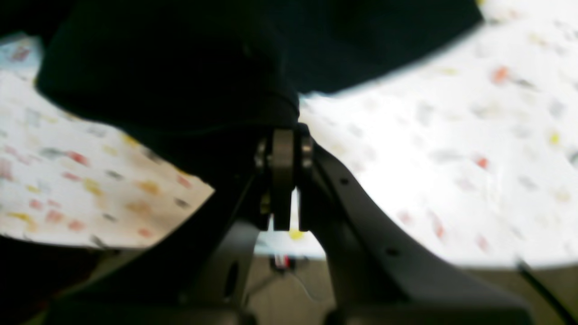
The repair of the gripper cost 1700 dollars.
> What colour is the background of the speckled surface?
White
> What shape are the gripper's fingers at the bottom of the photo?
Long and tapered
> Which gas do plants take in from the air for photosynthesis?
Carbon dioxide
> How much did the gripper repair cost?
1700 dollars
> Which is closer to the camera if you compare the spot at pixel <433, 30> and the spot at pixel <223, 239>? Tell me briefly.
The spot at pixel <223, 239> is in front.
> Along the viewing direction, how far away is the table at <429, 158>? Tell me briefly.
The depth is 17.0 cm.
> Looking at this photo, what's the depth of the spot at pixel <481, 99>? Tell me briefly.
It's 16.0 cm away.
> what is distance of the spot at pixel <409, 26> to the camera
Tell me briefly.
Roughly 15.7 cm from the viewpoint.
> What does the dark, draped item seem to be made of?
It seems to be made of soft fabric.
